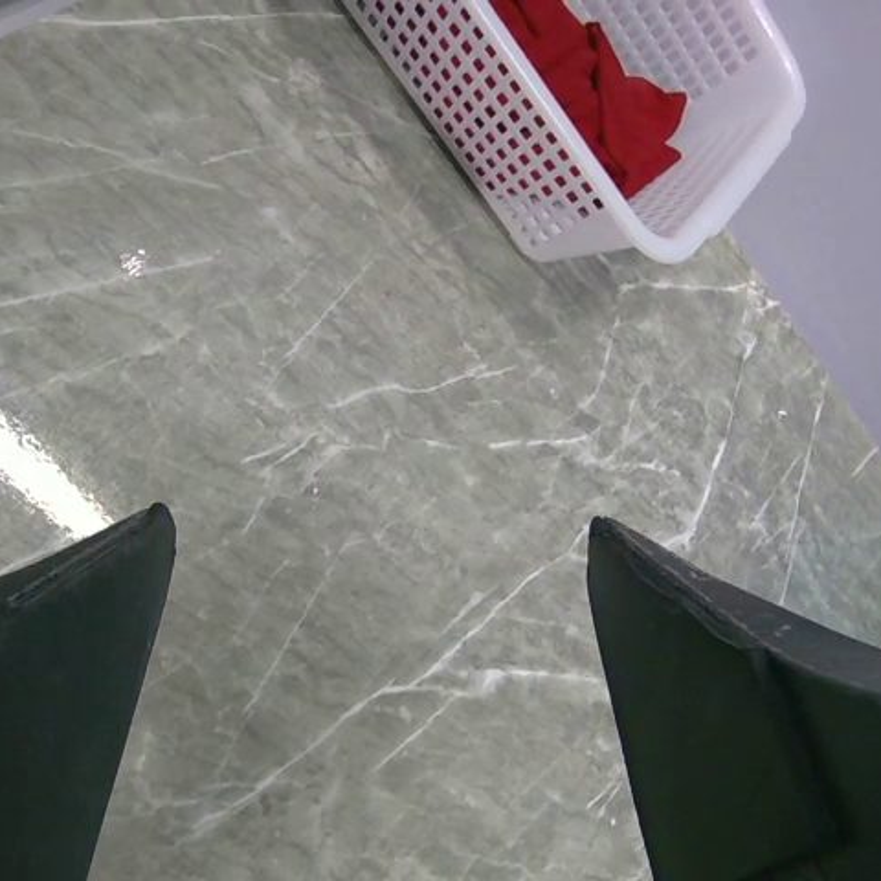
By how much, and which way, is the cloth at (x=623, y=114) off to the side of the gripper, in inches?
right 5.8 in
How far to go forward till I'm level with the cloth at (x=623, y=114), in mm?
roughly 402 mm
